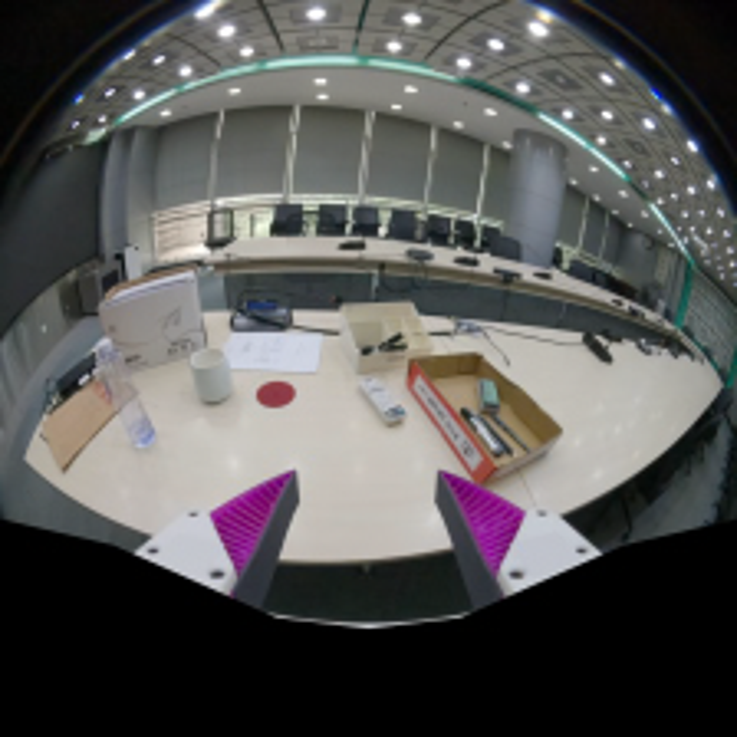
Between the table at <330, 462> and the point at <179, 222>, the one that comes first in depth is the table at <330, 462>.
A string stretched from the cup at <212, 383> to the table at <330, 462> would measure 1.0 ft.
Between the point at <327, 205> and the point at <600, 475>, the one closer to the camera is the point at <600, 475>.
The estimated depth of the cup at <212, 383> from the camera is 1.8 ft.
